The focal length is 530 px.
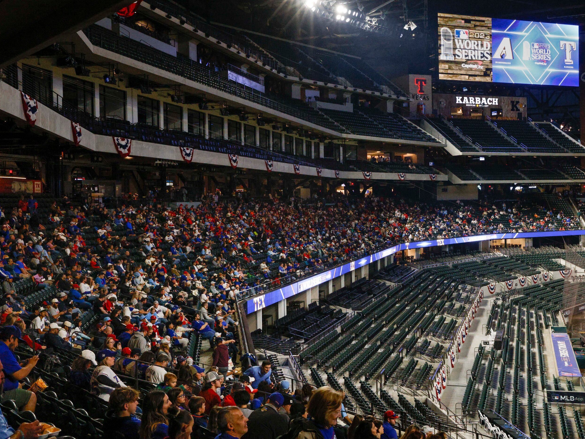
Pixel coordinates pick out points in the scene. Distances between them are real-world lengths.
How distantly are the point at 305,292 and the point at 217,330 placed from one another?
1197cm

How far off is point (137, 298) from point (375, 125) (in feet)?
118

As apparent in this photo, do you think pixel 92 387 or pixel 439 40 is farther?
pixel 439 40

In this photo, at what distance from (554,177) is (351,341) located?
36.0 metres

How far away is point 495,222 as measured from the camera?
43625mm

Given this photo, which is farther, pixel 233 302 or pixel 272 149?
pixel 272 149

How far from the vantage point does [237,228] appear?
74.0ft

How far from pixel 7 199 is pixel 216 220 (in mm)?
9073

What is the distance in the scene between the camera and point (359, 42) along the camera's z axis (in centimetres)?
5084

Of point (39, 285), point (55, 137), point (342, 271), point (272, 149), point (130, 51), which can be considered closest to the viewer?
point (39, 285)

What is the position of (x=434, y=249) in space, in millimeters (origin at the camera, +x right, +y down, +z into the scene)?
(11466, 2381, 42844)

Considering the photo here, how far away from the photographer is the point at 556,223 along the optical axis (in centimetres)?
4378

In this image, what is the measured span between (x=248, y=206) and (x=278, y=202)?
4.63 meters

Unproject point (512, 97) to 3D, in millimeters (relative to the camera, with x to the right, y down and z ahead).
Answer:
(22104, -12289, 53469)

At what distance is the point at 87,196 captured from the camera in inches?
782

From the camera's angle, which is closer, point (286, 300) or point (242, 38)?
point (286, 300)

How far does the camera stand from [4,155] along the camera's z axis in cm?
1683

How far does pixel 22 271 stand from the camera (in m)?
10.5

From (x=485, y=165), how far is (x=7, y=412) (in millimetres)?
50946

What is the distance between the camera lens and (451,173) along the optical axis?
46969mm

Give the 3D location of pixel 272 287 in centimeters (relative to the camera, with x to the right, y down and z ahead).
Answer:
(-70, 241, 1877)

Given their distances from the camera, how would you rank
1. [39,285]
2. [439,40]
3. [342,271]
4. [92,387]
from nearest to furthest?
1. [92,387]
2. [39,285]
3. [342,271]
4. [439,40]

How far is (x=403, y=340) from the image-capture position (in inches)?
842
